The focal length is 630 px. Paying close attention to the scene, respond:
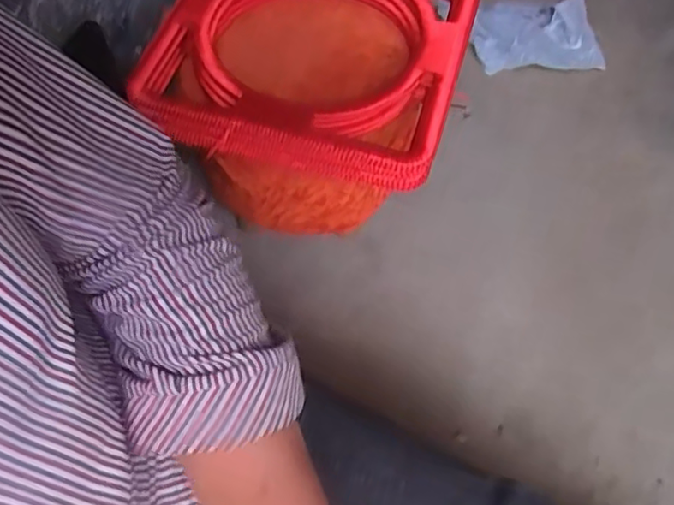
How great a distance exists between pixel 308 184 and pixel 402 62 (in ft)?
0.580

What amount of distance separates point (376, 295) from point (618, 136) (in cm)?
54.5

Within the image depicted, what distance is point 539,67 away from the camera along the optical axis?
108.5cm

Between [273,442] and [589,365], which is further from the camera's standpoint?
[589,365]

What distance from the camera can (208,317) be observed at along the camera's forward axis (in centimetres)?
32.1

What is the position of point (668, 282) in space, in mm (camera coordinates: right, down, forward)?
(433, 39, 851)

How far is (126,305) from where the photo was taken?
322mm

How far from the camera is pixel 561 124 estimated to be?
112.9cm

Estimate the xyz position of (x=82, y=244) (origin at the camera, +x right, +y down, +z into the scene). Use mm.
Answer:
(-131, -4, 319)

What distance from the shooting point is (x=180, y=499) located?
1.126 feet

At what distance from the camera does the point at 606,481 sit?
29.79 inches

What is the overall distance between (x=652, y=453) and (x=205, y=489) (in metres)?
0.636

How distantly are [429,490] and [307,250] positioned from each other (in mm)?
552

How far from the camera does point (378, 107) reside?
0.657 meters

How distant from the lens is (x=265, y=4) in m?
0.775

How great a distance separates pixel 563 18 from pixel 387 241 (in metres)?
0.597

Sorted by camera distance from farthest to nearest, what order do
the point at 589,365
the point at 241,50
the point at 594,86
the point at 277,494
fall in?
1. the point at 594,86
2. the point at 589,365
3. the point at 241,50
4. the point at 277,494

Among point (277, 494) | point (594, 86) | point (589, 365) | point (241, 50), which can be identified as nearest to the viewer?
point (277, 494)

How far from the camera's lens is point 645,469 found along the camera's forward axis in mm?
757

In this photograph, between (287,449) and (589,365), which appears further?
(589,365)

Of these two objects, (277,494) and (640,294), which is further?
(640,294)

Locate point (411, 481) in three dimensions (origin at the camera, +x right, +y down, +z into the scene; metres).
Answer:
(0.044, 0.135, 0.380)

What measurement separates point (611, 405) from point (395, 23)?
535mm
